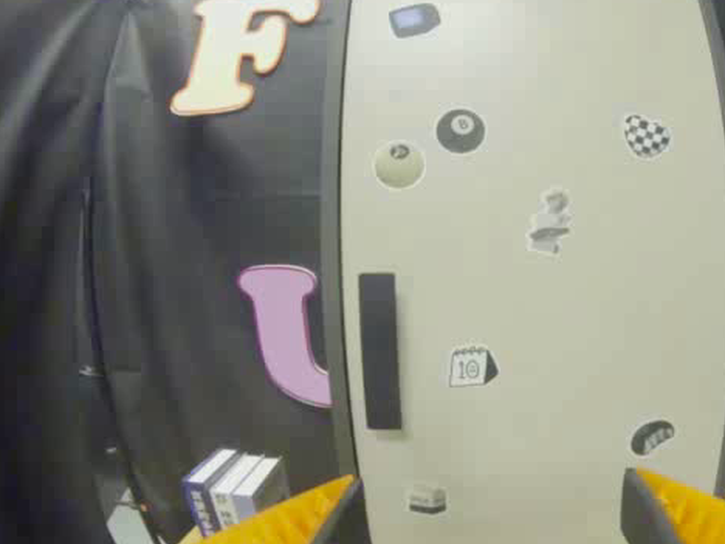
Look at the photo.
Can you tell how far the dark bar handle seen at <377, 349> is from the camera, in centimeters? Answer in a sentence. In this image, the depth of the dark bar handle seen at <377, 349> is roughly 40.9 centimeters.
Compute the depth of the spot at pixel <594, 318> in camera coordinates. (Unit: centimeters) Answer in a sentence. The distance from the camera to the spot at pixel <594, 318> comes out to 38.9 centimeters.
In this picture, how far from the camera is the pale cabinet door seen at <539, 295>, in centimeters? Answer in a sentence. The picture puts the pale cabinet door seen at <539, 295> at a depth of 39.6 centimeters.
